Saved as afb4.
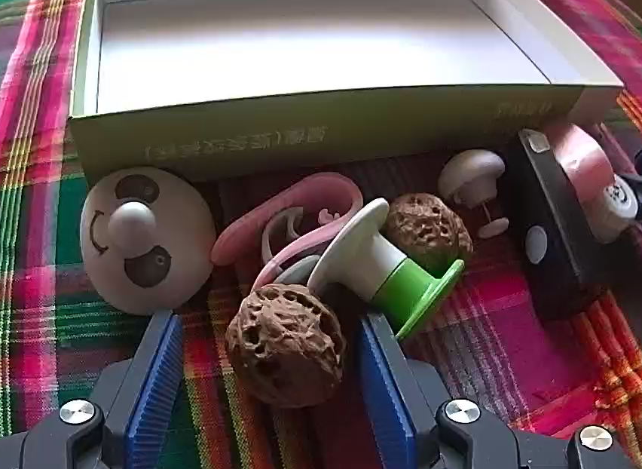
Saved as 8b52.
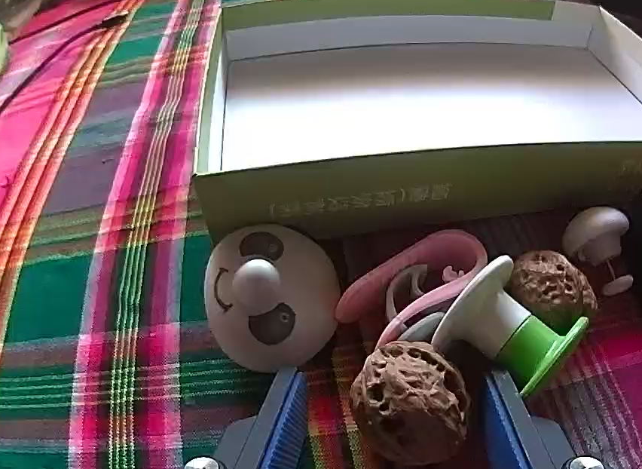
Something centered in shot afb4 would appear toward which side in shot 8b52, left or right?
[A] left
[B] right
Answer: B
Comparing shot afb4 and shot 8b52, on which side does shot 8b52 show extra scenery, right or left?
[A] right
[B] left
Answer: B
